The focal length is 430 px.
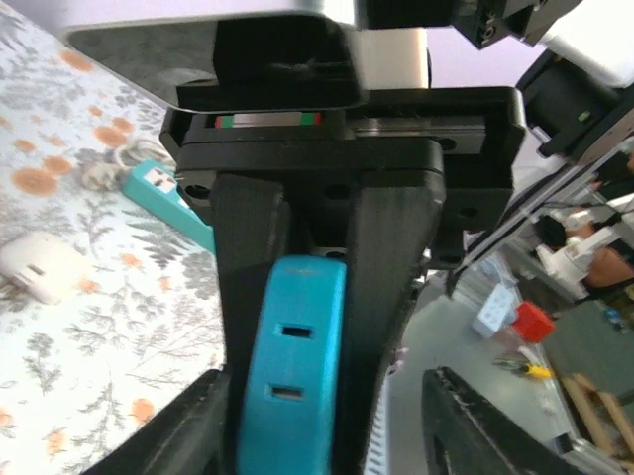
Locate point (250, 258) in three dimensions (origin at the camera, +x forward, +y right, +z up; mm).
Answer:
(105, -16, -5)

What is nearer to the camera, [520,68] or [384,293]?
[384,293]

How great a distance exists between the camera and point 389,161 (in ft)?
0.342

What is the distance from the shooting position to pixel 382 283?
99 millimetres

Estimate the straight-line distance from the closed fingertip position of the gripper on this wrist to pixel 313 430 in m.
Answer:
0.015

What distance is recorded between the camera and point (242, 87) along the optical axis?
90mm

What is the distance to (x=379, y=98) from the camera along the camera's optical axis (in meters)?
0.112

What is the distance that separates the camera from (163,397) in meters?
0.387

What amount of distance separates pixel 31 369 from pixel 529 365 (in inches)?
33.05

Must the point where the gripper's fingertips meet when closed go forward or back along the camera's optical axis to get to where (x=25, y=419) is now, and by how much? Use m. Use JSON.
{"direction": "forward", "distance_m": 0.219}

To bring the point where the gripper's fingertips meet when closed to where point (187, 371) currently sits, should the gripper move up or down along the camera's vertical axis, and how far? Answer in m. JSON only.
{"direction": "down", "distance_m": 0.097}

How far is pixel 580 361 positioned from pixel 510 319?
104.64 inches

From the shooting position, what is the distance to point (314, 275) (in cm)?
9.6

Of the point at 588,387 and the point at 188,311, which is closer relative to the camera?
the point at 188,311

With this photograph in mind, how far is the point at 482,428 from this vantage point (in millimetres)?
64

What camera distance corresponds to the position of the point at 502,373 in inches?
31.00

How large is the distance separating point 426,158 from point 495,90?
0.098ft

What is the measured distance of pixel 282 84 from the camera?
8.9 centimetres

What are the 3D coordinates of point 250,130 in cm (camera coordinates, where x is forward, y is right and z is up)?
(11.5, -1.8, 2.9)

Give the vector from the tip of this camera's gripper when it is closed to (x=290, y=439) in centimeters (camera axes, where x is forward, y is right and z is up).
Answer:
(-1.4, -0.7, -0.4)

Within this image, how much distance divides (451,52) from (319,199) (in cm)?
64.1

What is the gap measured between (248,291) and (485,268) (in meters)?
1.021

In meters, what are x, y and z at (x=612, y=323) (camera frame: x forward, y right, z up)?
(4.193, 2.931, -0.849)

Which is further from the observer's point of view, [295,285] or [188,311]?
[188,311]

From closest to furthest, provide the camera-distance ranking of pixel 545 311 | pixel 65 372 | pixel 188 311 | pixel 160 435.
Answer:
pixel 160 435 → pixel 65 372 → pixel 188 311 → pixel 545 311

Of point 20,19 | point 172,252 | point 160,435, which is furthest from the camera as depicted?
point 20,19

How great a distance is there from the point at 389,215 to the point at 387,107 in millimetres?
31
